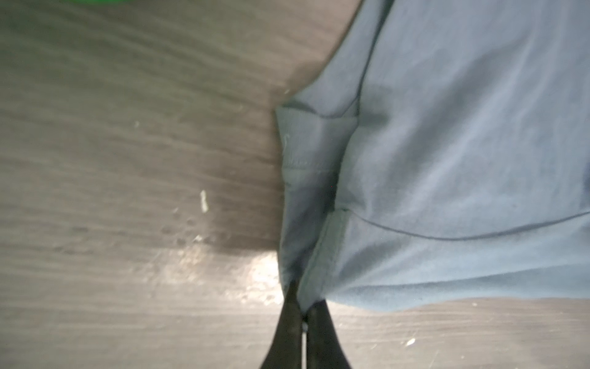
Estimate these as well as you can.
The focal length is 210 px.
closest to cam between the spot at (511, 259) and the spot at (135, 317)?
The spot at (135, 317)
What's the distance to the spot at (286, 114) from the camera position (centimeters)?
9.8 cm
What distance is the spot at (214, 244) from the camera at (centimeters)?
10.4 cm
